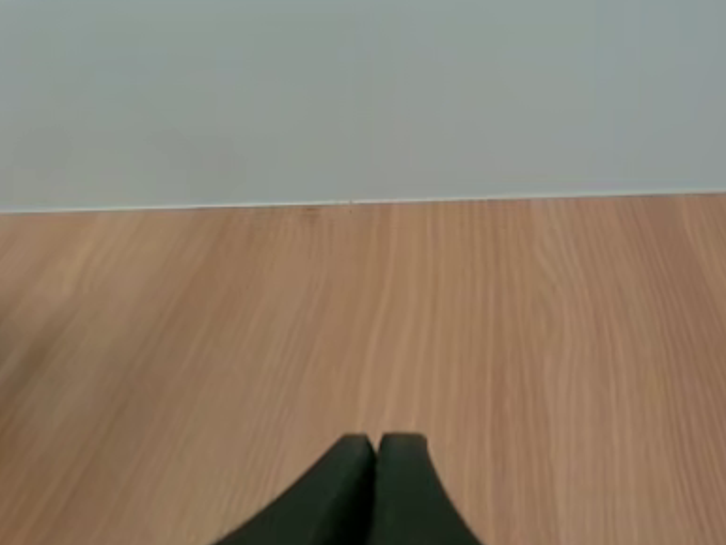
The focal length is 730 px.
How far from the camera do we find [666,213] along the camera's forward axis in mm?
395

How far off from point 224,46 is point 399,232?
0.14 m

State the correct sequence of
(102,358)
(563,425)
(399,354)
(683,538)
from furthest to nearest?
(102,358)
(399,354)
(563,425)
(683,538)

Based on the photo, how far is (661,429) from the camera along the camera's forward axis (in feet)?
0.89

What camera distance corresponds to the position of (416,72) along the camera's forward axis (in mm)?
392

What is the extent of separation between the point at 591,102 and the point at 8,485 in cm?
32.6

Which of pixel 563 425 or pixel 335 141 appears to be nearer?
pixel 563 425

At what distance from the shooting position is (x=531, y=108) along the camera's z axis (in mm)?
394

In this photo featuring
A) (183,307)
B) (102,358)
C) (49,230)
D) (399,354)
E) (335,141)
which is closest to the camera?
(399,354)

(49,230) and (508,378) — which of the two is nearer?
(508,378)

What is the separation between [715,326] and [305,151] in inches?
9.61

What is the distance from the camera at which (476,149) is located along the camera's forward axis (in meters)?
0.41

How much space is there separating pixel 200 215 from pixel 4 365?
14.0 centimetres

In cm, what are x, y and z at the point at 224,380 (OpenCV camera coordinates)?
(-6.0, 4.8, 33.2)

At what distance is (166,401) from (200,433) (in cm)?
2.8

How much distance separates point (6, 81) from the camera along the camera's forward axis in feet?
1.42

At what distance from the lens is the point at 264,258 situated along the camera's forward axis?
0.41m

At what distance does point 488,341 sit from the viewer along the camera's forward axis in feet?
1.08

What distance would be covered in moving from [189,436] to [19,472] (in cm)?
6.5

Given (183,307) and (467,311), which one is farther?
(183,307)

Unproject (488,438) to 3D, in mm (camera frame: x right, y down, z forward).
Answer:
(49, 65, 283)

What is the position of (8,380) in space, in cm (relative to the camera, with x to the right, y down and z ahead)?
(-15.9, 4.9, 35.3)

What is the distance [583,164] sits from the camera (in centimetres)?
40.9
